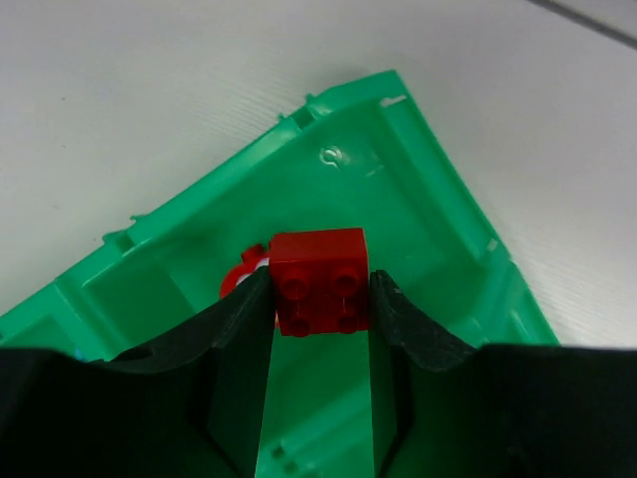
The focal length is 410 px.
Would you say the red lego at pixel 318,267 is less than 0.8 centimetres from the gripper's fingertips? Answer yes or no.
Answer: no
